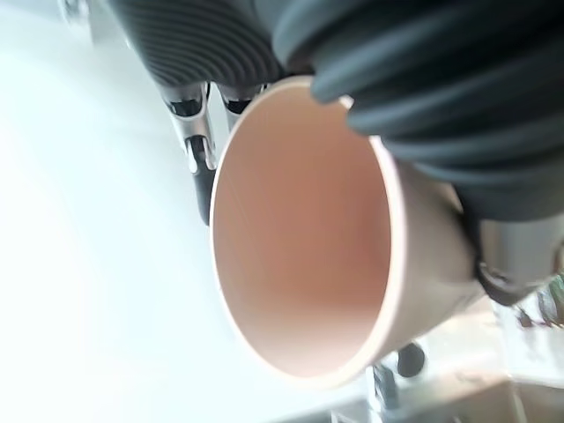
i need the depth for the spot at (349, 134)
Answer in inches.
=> ~4.2 inches
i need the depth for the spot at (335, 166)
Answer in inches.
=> ~5.1 inches
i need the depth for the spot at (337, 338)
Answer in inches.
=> ~4.3 inches
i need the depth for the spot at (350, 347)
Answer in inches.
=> ~4.1 inches
